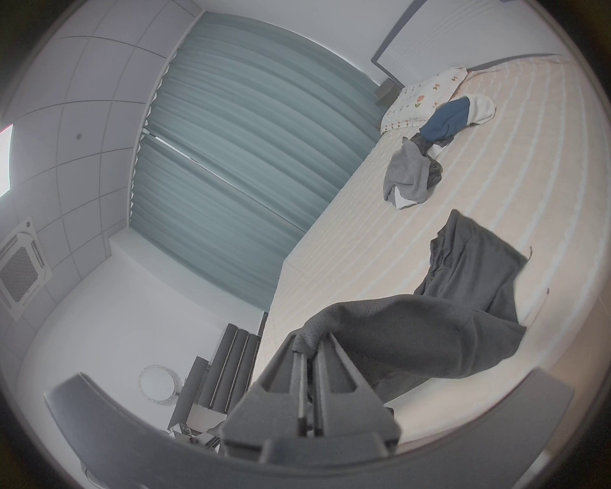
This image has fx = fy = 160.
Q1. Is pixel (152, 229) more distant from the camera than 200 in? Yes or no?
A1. No

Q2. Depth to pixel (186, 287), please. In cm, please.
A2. About 210.0 cm

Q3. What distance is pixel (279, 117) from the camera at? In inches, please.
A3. About 51.3 in

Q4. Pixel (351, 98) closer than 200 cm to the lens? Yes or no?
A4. Yes

